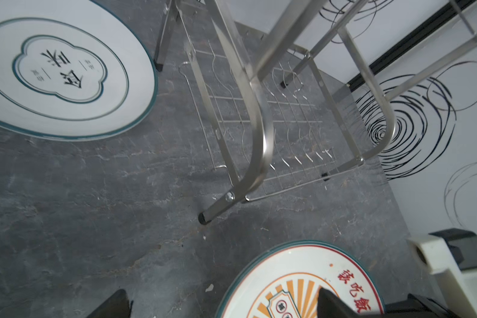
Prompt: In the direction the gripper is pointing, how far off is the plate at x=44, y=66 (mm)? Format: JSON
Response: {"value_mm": 193}

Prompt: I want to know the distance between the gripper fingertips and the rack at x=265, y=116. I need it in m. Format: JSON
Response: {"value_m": 0.113}

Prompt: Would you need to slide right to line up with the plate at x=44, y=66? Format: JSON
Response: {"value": false}

